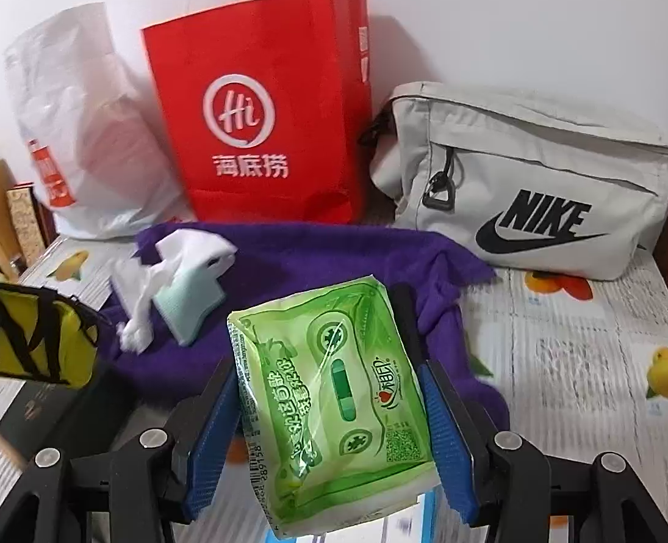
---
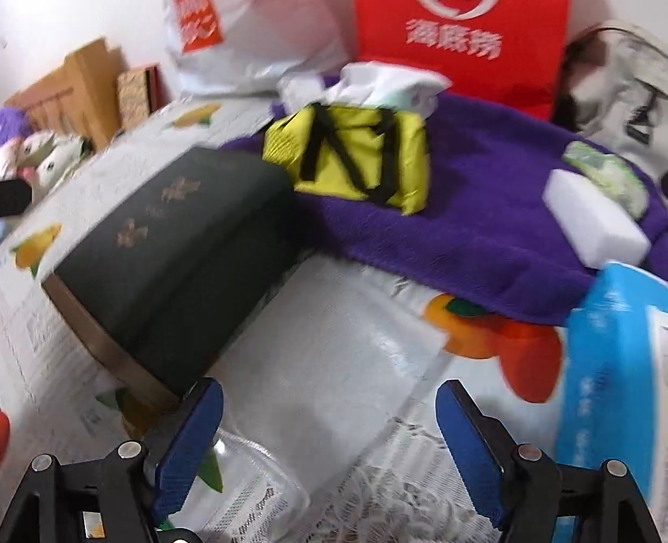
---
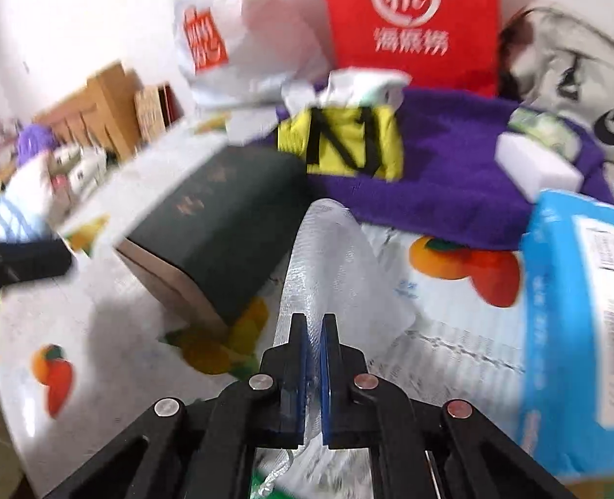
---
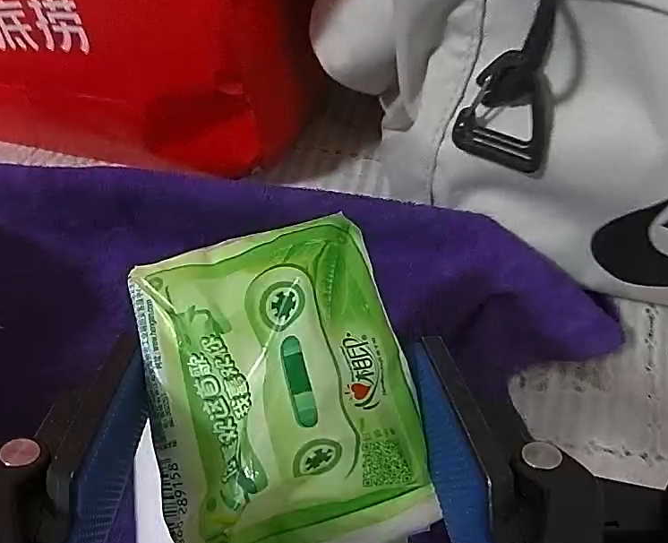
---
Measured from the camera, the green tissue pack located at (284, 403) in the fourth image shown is 102 mm away.
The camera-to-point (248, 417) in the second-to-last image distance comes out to 66 mm.
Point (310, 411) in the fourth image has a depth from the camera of 103 mm.
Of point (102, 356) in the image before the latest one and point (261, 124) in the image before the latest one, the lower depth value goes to point (102, 356) in the image before the latest one.
